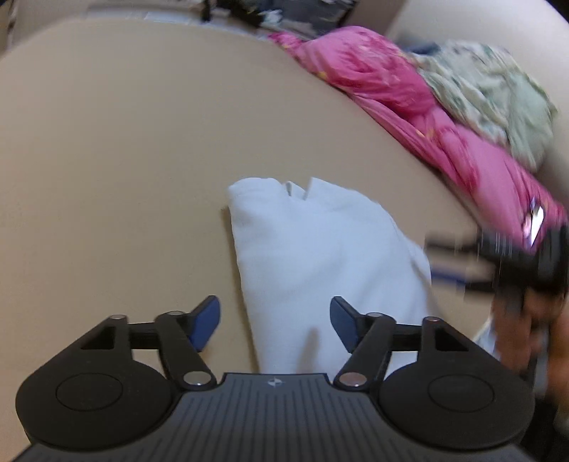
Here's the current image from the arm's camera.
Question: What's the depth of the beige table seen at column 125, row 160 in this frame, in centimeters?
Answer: Its depth is about 25.0 cm.

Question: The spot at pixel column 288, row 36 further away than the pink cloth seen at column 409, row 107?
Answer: yes

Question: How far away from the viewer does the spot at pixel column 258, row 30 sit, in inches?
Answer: The spot at pixel column 258, row 30 sits about 58.6 in away.

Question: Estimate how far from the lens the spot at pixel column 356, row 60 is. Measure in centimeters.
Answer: It's about 88.4 cm away.

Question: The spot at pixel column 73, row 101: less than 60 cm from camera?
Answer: yes

